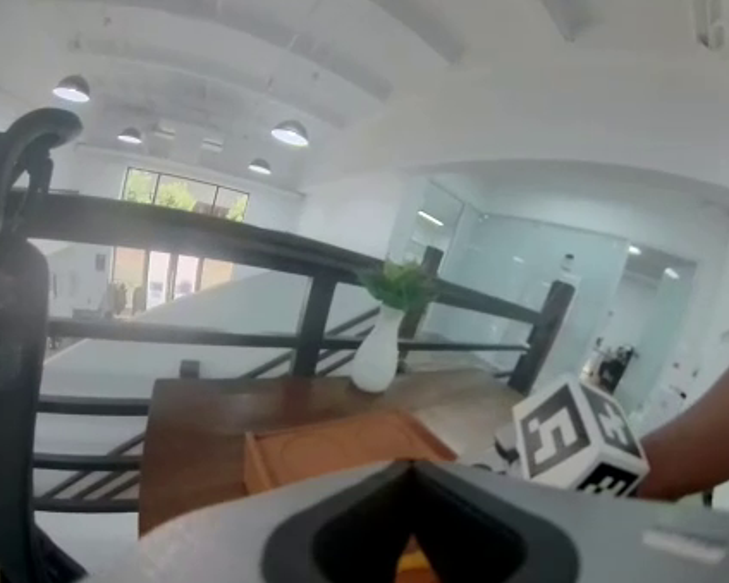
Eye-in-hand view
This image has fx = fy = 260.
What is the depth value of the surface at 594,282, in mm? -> 2770
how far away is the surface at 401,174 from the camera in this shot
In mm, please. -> 3619
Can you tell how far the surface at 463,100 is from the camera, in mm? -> 2583
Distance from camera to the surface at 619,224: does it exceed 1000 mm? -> yes
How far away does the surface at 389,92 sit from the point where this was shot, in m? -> 3.96
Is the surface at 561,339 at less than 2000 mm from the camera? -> no
